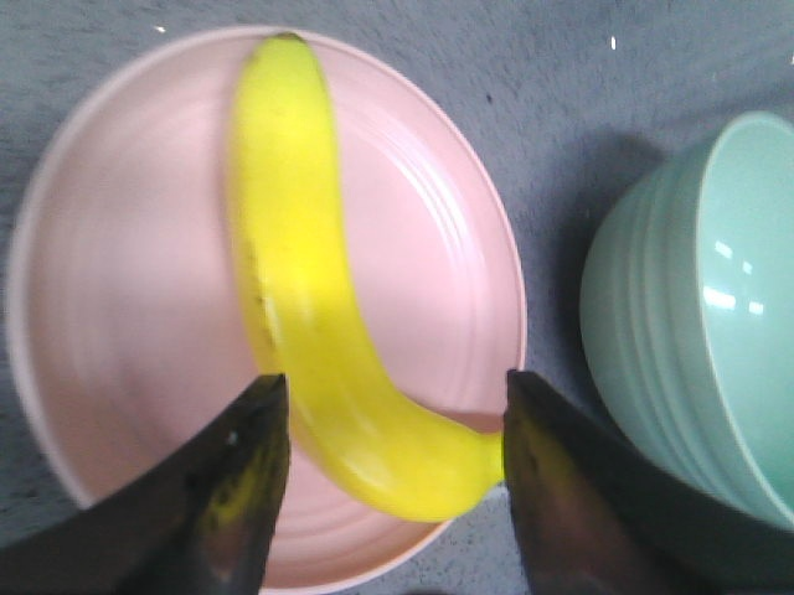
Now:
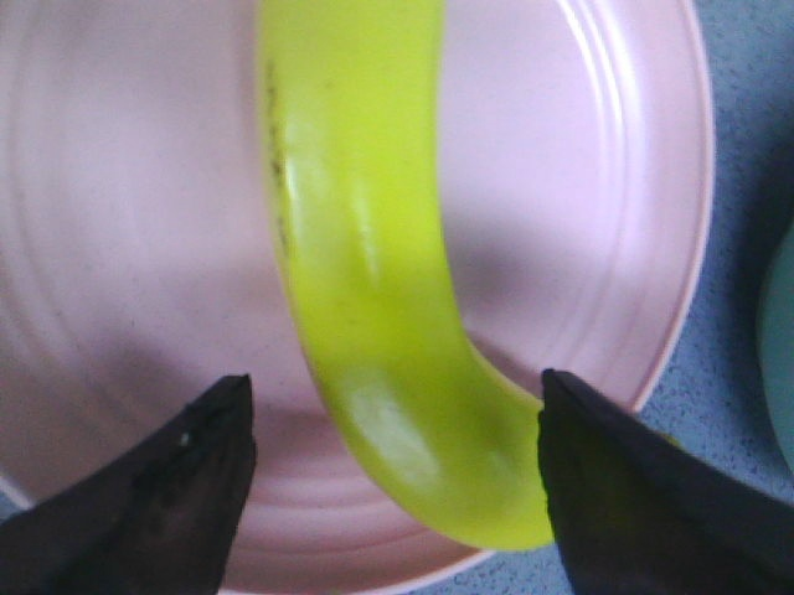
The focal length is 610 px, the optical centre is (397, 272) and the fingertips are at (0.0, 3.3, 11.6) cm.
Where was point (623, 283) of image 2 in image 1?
[482, 336]
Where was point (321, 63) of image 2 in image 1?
[279, 239]
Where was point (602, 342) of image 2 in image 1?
[479, 378]
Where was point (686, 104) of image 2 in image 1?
[492, 217]
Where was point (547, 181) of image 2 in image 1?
[419, 279]
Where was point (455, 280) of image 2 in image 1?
[379, 352]
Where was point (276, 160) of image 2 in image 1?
[258, 295]
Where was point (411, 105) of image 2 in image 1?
[334, 251]
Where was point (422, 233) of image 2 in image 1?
[352, 324]
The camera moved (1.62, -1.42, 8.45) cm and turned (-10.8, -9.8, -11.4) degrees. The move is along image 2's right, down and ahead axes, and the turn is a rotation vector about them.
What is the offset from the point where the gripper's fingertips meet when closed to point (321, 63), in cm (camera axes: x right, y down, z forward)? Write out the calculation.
Match in image 1: (279, 239)
Lens distortion: small
With the camera's turn undone = (279, 239) rotated by (10.8, 9.8, 11.4) degrees = (403, 110)
Parallax in x = 403 − 321 = 82 px
Pixels from centre = 403 − 397 = 6 px
Depth = (focal length × move right − pixels from centre × move ahead) ÷ parallax = (610 × 1.62 − 6 × 8.45) ÷ 82 = (988.2 − 50.7) ÷ 82 = 937.5 ÷ 82 = 11.4 cm
Right of the camera = (x − centre x) × depth ÷ focal length = (321 − 397) × 11.4 ÷ 610 = -1.4 cm
Down from the camera = (y − centre y) × depth ÷ focal length = (63 − 272) × 11.4 ÷ 610 = -3.9 cm
Offset = (right, down, depth) − fingertips = (-1.4, -3.9, 11.4) − (0.0, 3.3, 11.6) = (-1.4, -7.2, -0.2) cm
Between the fingers? no
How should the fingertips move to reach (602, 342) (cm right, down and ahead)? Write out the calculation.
Match in image 1: (479, 378)
Lens distortion: small
With the camera's turn undone = (479, 378) rotated by (10.8, 9.8, 11.4) degrees = (574, 289)
Parallax in y = 289 − 342 = -53 px
Pixels from centre = 289 − 272 = 17 px
Depth = (focal length × move down − pixels from centre × move ahead) ÷ parallax = (610 × (-1.42) − 17 × 8.45) ÷ (-53) = (-866.2 − 143.65) ÷ (-53) = -1009.85 ÷ (-53) = 19.1 cm
Right of the camera = (x − centre x) × depth ÷ focal length = (602 − 397) × 19.1 ÷ 610 = 6.4 cm
Down from the camera = (y − centre y) × depth ÷ focal length = (342 − 272) × 19.1 ÷ 610 = 2.2 cm
Offset = (right, down, depth) − fingertips = (6.4, 2.2, 19.1) − (0.0, 3.3, 11.6) = (6.4, -1.1, 7.5) cm
Between the fingers? no
